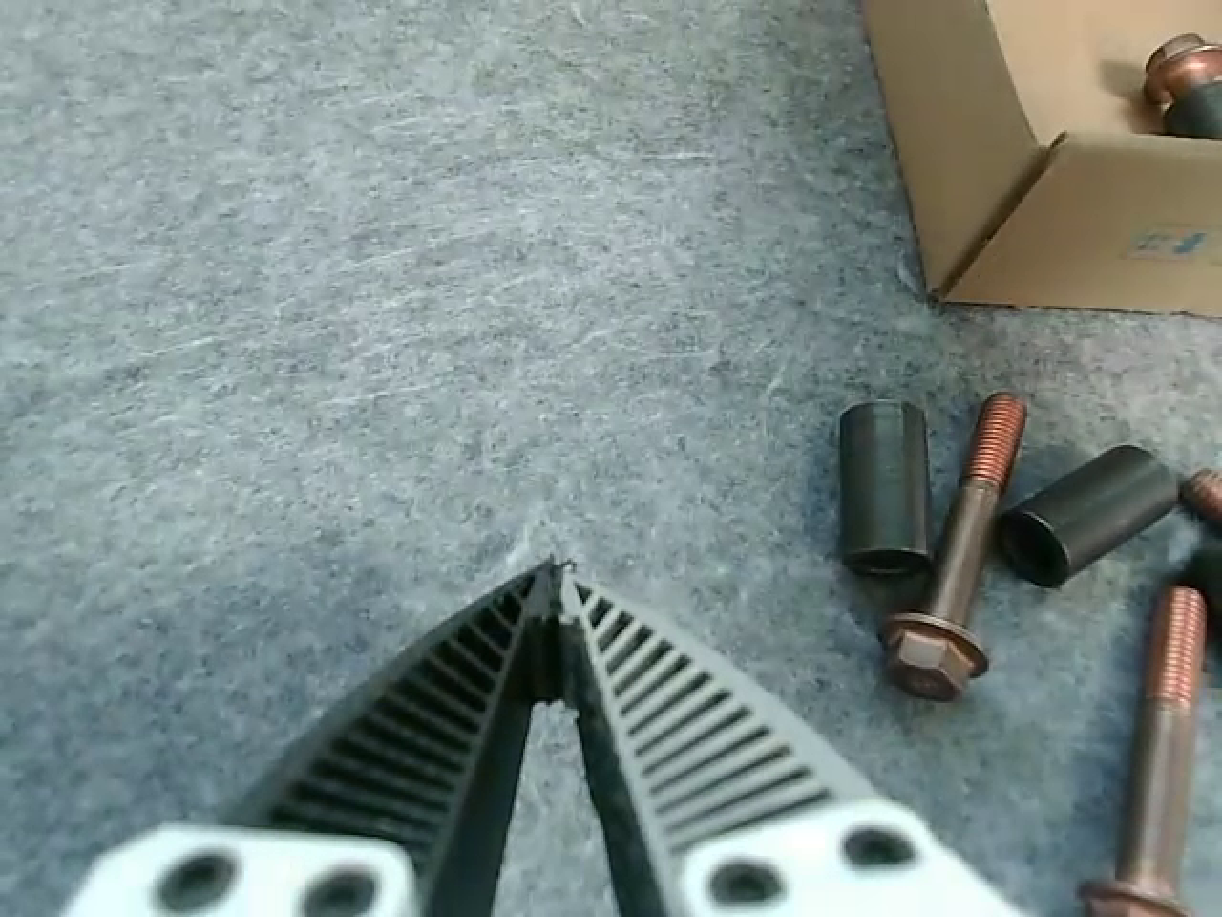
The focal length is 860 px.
Length of the sleeve @ (884, 484) in centimeters? No need to be exact. Answer in JSON.
Answer:
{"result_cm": 4}
Does the sleeve @ (884, 484) have a width larger than 3 cm? Answer in JSON.
Answer:
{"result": false}
how far between the bolt @ (953, 554) and the sleeve @ (884, 484)
Use centimeters. No need to be exact. Answer in JSON.
Answer:
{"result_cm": 2}
